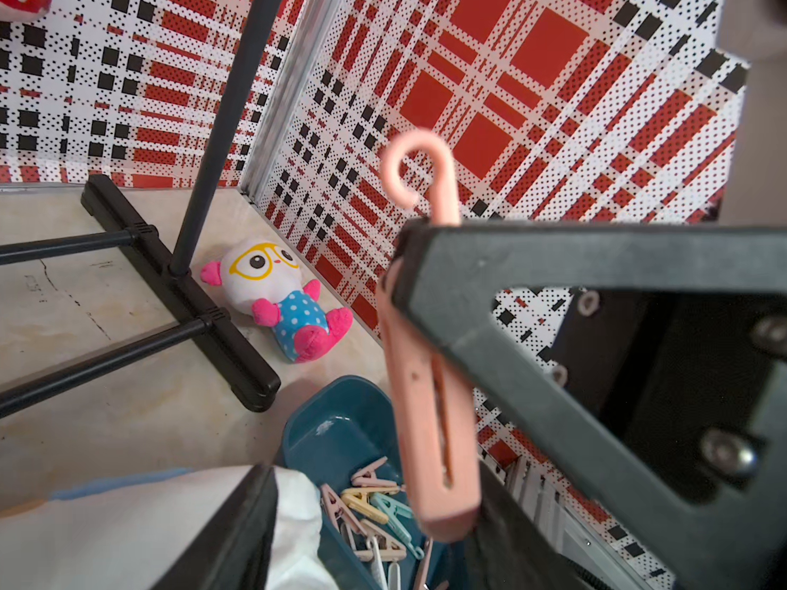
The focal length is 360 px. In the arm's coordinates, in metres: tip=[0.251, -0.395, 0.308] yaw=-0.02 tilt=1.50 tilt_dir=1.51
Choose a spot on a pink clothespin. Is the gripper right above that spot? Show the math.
Pink clothespin: at (433, 402)
Going straight down, the gripper lands at: (366, 480)
Gap right in the picture ~ -0.009 m (measured parallel to the ground, though from here the point appears right of the landing spot)
Gap up in the picture ~ -0.009 m (measured parallel to the ground, though from here the point appears above the landing spot)
Picture right, in the arm's axes = (cos(yaw), sin(yaw)) = (cos(-0.02), sin(-0.02)) = (1.000, -0.020)
Picture up, in the arm's axes = (-sin(yaw), cos(yaw)) = (0.020, 1.000)
Move = gap right * picture right + gap up * picture up = -0.009 * (1.000, -0.020) + (-0.009) * (0.020, 1.000) = (-0.009, -0.009) m
New position = tip + move = (0.251, -0.395) + (-0.009, -0.009) = (0.242, -0.404) m
Length of the move = sqrt((-0.009)**2 + (-0.009)**2) = 0.013 m
Lined up (within 0.02 m)? 0.013 < 0.02, so yes
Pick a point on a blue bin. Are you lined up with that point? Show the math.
Blue bin: at (341, 430)
Going straight down, the gripper lands at: (366, 480)
Gap right in the picture ~ 0.122 m (measured parallel to the ground, though from here the point appears left of the landing spot)
Gap up in the picture ~ 0.240 m
Picture right, in the arm's axes = (cos(yaw), sin(yaw)) = (cos(-0.02), sin(-0.02)) = (1.000, -0.020)
Picture up, in the arm's axes = (-sin(yaw), cos(yaw)) = (0.020, 1.000)
Move = gap right * picture right + gap up * picture up = 0.122 * (1.000, -0.020) + 0.240 * (0.020, 1.000) = (0.127, 0.238) m
New position = tip + move = (0.251, -0.395) + (0.127, 0.238) = (0.378, -0.157) m
Length of the move = sqrt(0.127**2 + 0.238**2) = 0.270 m
Lined up (within 0.02 m)? 0.270 >= 0.02, so no
